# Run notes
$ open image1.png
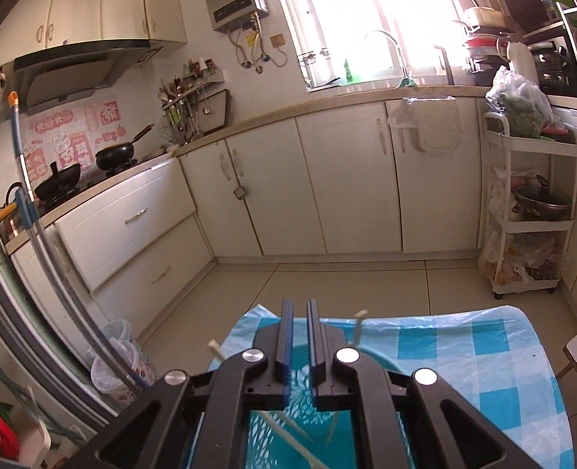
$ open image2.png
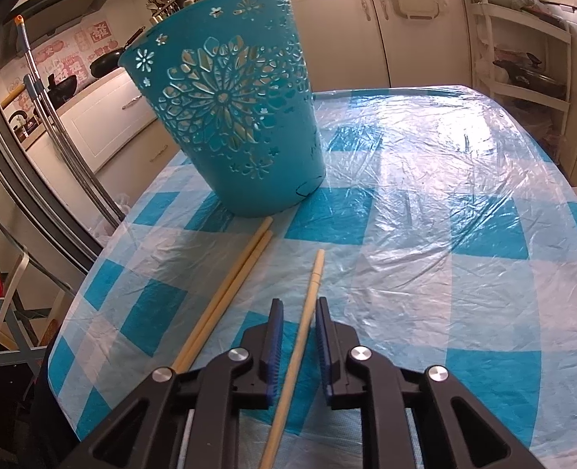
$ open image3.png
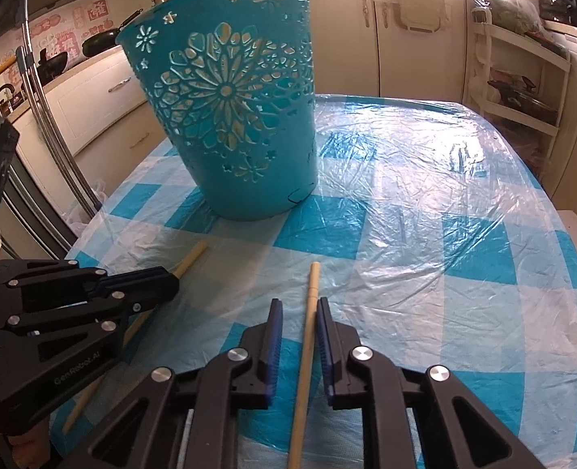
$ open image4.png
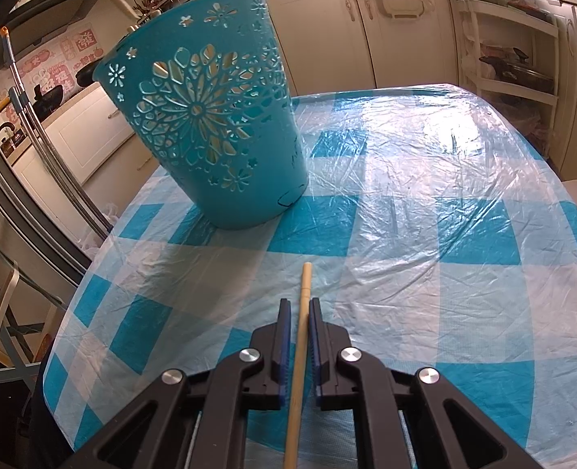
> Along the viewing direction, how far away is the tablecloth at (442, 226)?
The scene depth at the tablecloth at (442, 226) is 5.4 in.
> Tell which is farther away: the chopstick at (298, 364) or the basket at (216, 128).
Of the pair the chopstick at (298, 364) and the basket at (216, 128), the one farther out is the basket.
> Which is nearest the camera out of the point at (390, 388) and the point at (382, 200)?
From the camera's viewpoint, the closer of the point at (390, 388) and the point at (382, 200) is the point at (390, 388).
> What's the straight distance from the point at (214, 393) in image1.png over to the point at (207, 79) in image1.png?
Straight-line distance, the point at (214, 393) in image1.png to the point at (207, 79) in image1.png: 72.0 in.
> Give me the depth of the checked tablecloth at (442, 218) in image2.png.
As far as I can tell, the checked tablecloth at (442, 218) in image2.png is 5.6 in from the camera.
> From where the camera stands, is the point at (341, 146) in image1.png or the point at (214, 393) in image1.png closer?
Between the point at (341, 146) in image1.png and the point at (214, 393) in image1.png, the lens is nearest to the point at (214, 393) in image1.png.
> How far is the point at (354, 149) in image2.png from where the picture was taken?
The point at (354, 149) in image2.png has a depth from the camera of 8.9 in.
